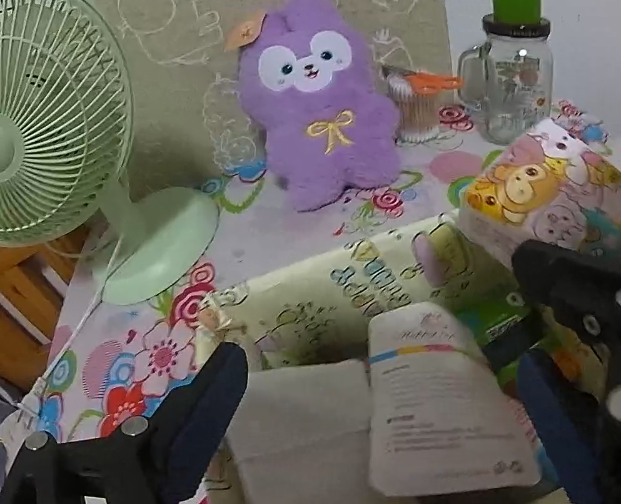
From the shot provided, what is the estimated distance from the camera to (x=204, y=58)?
1.305 ft

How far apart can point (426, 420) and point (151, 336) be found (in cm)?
27.2

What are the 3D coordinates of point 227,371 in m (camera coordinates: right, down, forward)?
(-0.024, 0.034, 0.104)

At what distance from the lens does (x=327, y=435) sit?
5.46 inches

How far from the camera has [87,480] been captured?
6.6 cm

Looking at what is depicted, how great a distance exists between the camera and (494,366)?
7.37 inches

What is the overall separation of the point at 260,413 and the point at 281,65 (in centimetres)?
31.1

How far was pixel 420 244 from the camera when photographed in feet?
0.636

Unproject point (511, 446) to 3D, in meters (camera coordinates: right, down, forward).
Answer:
(0.077, 0.080, 0.124)

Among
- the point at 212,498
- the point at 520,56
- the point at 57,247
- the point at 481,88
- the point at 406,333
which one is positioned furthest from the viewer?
the point at 57,247

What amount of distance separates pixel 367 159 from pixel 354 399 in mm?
257

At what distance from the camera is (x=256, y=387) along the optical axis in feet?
0.485

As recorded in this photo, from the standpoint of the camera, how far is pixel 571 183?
96mm

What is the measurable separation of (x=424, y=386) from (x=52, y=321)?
2.209ft

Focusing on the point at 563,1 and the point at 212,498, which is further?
the point at 563,1

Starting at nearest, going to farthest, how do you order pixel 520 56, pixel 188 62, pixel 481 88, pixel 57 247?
pixel 520 56, pixel 481 88, pixel 188 62, pixel 57 247

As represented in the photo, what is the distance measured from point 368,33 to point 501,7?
0.547ft

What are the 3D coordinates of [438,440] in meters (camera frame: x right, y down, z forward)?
(0.047, 0.074, 0.130)

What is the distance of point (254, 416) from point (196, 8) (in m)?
0.412

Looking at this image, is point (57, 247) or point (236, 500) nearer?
point (236, 500)

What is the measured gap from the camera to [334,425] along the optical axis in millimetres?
142

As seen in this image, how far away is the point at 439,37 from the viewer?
1.348 ft
